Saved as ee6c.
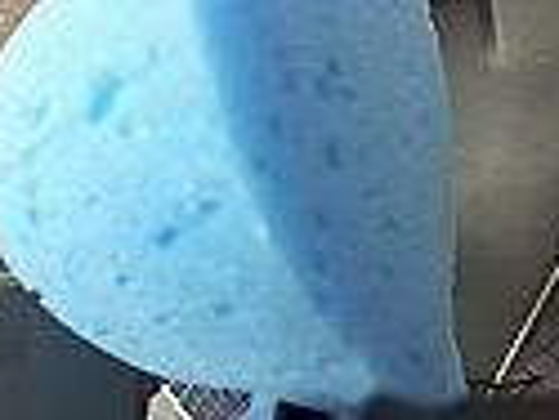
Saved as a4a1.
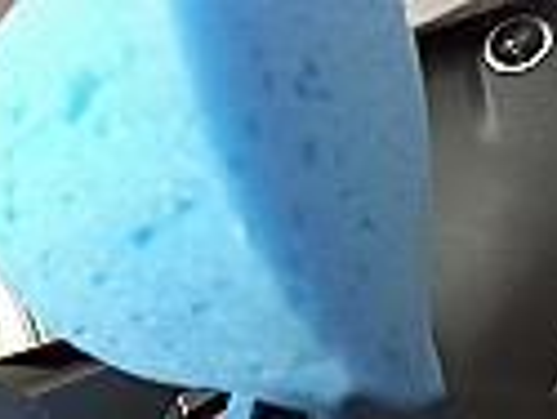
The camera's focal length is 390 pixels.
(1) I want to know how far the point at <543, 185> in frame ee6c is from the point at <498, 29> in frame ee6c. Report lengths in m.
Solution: Between the point at <543, 185> in frame ee6c and the point at <498, 29> in frame ee6c, the distance is 0.165 m.
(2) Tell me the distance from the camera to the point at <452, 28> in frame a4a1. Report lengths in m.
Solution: The estimated depth of the point at <452, 28> in frame a4a1 from the camera is 0.427 m.
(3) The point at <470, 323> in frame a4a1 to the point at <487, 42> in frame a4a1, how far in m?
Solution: Measured point to point, the point at <470, 323> in frame a4a1 and the point at <487, 42> in frame a4a1 are 0.275 m apart.
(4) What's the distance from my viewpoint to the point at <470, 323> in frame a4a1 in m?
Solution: Relative to the camera, the point at <470, 323> in frame a4a1 sits at a depth of 0.394 m.
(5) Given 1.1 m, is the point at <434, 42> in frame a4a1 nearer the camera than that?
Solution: yes
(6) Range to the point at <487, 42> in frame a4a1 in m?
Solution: The depth of the point at <487, 42> in frame a4a1 is 0.408 m.
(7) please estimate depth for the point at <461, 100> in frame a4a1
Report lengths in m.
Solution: The camera depth at the point at <461, 100> in frame a4a1 is 0.417 m.
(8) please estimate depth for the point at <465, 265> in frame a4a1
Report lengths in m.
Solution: The camera is separated from the point at <465, 265> in frame a4a1 by 0.398 m.
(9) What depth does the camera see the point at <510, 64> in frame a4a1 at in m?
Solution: The z-distance from the camera to the point at <510, 64> in frame a4a1 is 0.398 m.
